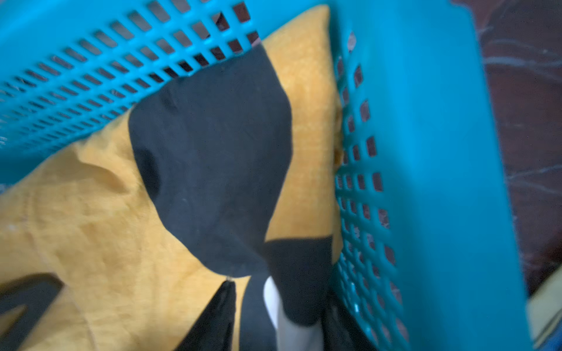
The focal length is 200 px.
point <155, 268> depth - 0.162 m
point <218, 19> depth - 0.104 m
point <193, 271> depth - 0.154 m
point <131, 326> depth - 0.164 m
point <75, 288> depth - 0.162 m
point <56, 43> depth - 0.098 m
